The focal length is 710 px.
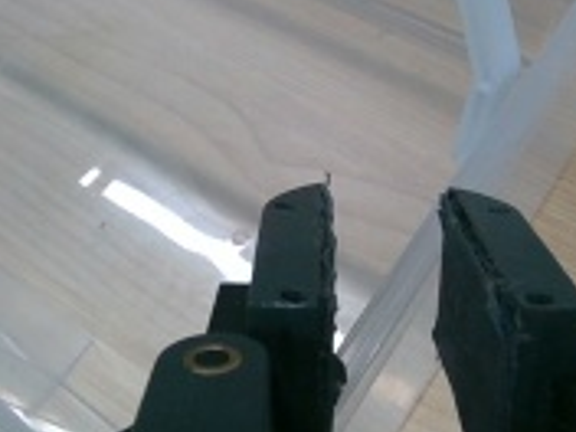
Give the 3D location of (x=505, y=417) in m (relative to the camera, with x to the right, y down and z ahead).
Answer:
(0.024, 0.022, 0.076)

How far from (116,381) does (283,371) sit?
151 millimetres

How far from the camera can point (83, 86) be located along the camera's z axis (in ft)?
0.905

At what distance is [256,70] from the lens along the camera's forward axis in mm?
263

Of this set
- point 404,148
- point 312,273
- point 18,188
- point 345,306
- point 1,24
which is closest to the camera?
point 312,273

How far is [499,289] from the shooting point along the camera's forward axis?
79mm

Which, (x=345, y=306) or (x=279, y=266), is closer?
(x=279, y=266)

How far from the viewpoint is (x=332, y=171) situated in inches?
9.33

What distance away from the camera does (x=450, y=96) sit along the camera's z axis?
242mm

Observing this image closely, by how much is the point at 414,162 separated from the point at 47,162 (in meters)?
0.132

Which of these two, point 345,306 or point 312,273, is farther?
point 345,306

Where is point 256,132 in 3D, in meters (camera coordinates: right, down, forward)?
(-0.011, -0.029, 0.250)

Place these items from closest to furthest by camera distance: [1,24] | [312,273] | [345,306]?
[312,273] → [345,306] → [1,24]

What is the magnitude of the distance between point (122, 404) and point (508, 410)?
15.8cm

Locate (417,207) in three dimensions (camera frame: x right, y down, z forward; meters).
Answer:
(0.041, -0.003, 0.224)

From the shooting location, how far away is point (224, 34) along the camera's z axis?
275 millimetres

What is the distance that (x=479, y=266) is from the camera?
0.276ft

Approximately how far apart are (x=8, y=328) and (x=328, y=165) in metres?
0.116

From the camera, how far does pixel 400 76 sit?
0.250 metres

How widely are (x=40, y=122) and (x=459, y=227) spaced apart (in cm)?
21.5

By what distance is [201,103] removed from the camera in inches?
10.27

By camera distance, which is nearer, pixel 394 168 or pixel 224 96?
pixel 394 168

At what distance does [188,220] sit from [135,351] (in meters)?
0.046
